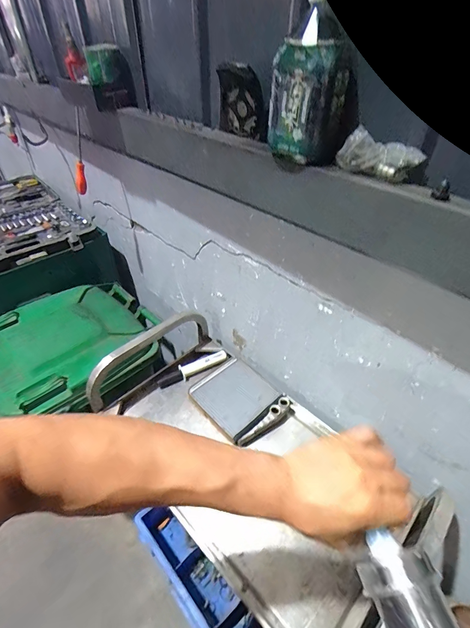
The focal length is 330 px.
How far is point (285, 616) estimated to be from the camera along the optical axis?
23.32 inches

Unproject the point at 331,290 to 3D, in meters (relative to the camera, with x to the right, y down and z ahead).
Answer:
(0.202, -0.048, 0.686)

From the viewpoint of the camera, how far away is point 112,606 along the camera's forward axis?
46.87 inches

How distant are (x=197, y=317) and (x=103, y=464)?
75.7cm

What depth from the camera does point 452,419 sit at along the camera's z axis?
2.061 ft

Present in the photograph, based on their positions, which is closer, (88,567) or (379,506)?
(379,506)

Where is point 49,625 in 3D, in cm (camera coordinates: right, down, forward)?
(-65.5, 110.0, 116.4)

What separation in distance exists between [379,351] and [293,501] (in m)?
0.46

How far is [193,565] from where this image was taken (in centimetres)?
82.9

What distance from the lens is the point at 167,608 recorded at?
1165 mm

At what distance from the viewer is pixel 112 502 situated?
0.27m

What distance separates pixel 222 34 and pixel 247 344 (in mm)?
743

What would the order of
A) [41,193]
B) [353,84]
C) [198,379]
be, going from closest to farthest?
[353,84]
[198,379]
[41,193]

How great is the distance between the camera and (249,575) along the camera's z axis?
0.64 meters

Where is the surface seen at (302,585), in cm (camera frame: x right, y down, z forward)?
(13.0, 51.8, 62.8)

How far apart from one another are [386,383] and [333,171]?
1.456 feet

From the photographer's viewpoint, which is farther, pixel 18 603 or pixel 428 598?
pixel 18 603

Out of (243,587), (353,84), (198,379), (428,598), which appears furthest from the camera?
(198,379)

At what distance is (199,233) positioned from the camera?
93.8 centimetres

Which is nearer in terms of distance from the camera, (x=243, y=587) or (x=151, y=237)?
(x=243, y=587)

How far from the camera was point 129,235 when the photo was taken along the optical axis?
1.28m

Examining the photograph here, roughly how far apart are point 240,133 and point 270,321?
0.46m

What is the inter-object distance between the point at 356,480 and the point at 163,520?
0.80m
